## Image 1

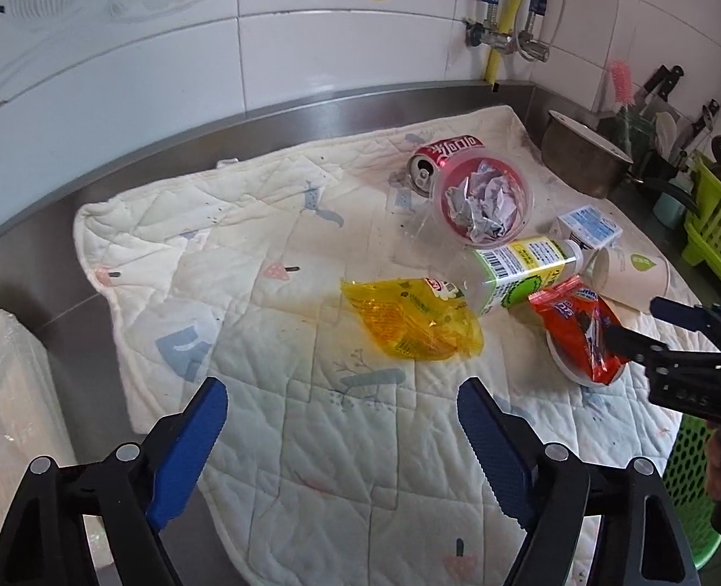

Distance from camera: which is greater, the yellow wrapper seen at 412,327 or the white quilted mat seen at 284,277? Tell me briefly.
That would be the white quilted mat.

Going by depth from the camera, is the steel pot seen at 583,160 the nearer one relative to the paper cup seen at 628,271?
No.

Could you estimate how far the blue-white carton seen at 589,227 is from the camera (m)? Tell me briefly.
Depth: 0.346 m.

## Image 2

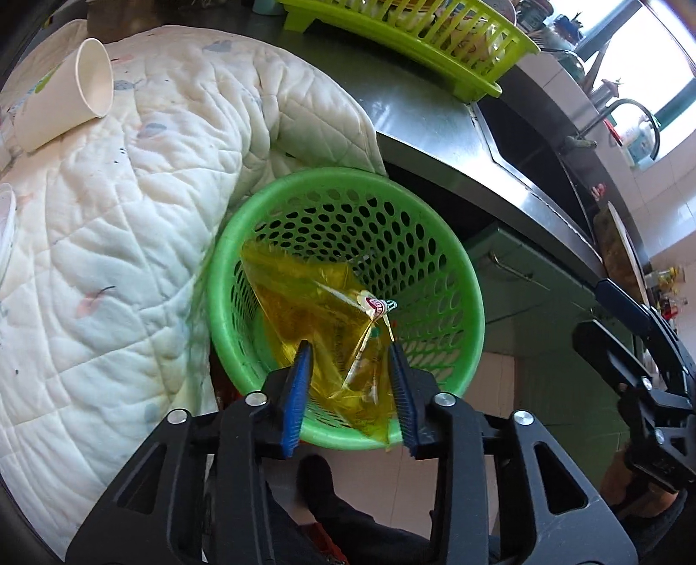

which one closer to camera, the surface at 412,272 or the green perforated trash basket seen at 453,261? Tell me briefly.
Closer: the green perforated trash basket seen at 453,261

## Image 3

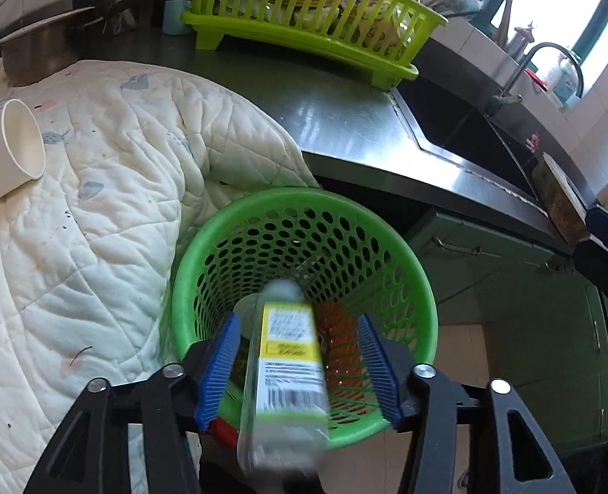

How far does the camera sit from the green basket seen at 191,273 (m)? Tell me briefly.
The depth is 0.219 m.

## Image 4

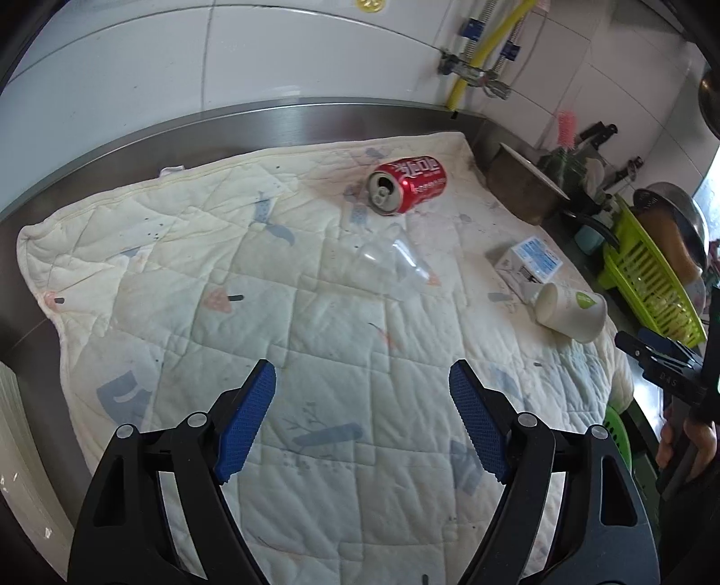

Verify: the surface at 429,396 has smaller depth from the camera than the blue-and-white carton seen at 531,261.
Yes.

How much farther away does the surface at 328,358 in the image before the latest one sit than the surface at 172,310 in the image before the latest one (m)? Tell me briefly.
Approximately 0.240 m.

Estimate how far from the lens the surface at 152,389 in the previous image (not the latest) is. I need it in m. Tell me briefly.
Depth: 0.063 m.

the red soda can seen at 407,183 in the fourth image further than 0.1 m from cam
Yes.

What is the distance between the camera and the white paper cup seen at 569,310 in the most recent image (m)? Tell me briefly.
The depth is 0.258 m.

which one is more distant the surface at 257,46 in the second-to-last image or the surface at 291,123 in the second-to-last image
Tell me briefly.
The surface at 257,46 in the second-to-last image is the farther one.

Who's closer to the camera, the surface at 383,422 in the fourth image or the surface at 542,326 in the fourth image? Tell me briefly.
The surface at 383,422 in the fourth image, by the look of it.

